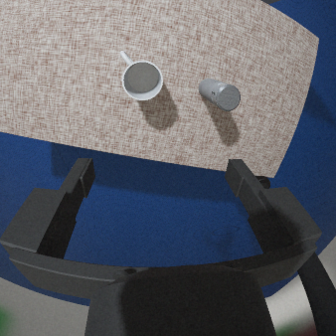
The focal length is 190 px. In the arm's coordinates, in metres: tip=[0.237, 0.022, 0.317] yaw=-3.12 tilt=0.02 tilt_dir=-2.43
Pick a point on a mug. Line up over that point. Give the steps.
Mug: pixel (141, 78)
Going straight down, the gripper lands at: (150, 97)
Error right in the picture ≈ -0.019 m
Error up in the picture ≈ 0.027 m
Picture right, in the arm's axes = (cos(yaw), sin(yaw)) = (cos(-3.12), sin(-3.12)) = (-1.000, -0.022)
Picture up, in the arm's axes = (-sin(yaw), cos(yaw)) = (0.022, -1.000)
Move = error right * picture right + error up * picture up = -0.019 * (-1.000, -0.022) + 0.027 * (0.022, -1.000) = (0.020, -0.027) m
Target = tip + move = (0.237, 0.022) + (0.020, -0.027) = (0.257, -0.005) m
Length of the move = sqrt(0.020^2 + (-0.027)^2) = 0.034 m
Lined up before the move (within 0.02 m)? 0.034 >= 0.02, so no
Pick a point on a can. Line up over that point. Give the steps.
Can: pixel (220, 93)
Going straight down, the gripper lands at: (150, 97)
Error right in the picture ≈ 0.127 m
Error up in the picture ≈ 0.017 m
Picture right, in the arm's axes = (cos(yaw), sin(yaw)) = (cos(-3.12), sin(-3.12)) = (-1.000, -0.022)
Picture up, in the arm's axes = (-sin(yaw), cos(yaw)) = (0.022, -1.000)
Move = error right * picture right + error up * picture up = 0.127 * (-1.000, -0.022) + 0.017 * (0.022, -1.000) = (-0.127, -0.020) m
Target = tip + move = (0.237, 0.022) + (-0.127, -0.020) = (0.110, 0.002) m
Length of the move = sqrt((-0.127)^2 + (-0.020)^2) = 0.129 m
Lined up before the move (within 0.02 m)? 0.129 >= 0.02, so no
